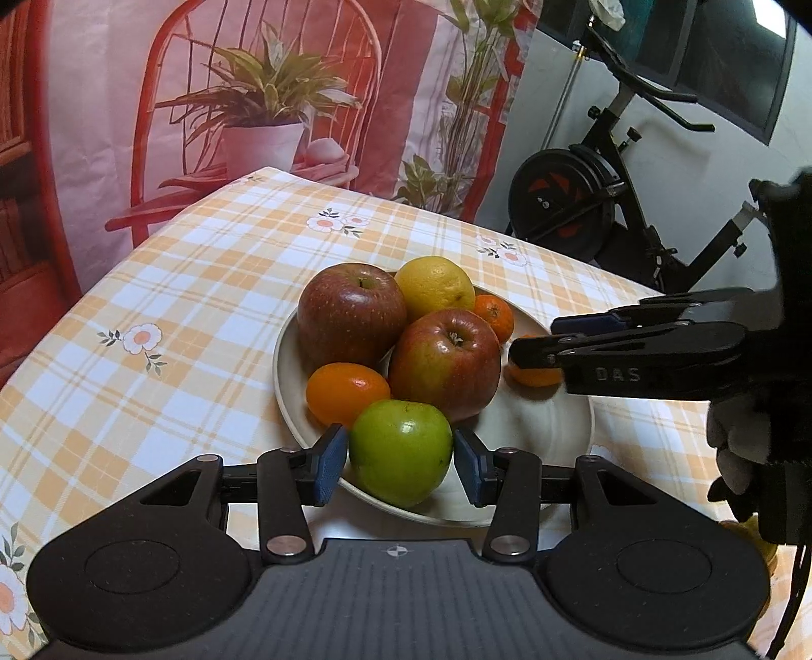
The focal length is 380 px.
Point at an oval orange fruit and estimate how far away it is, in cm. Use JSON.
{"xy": [348, 394], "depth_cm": 18.2}
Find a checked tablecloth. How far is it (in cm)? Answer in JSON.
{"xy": [203, 284], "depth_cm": 27.2}
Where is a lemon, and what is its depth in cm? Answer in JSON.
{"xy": [434, 286], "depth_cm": 23.1}
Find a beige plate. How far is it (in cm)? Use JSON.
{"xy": [559, 432], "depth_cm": 22.1}
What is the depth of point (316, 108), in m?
0.519
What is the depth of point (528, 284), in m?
0.384
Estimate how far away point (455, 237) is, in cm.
43.0
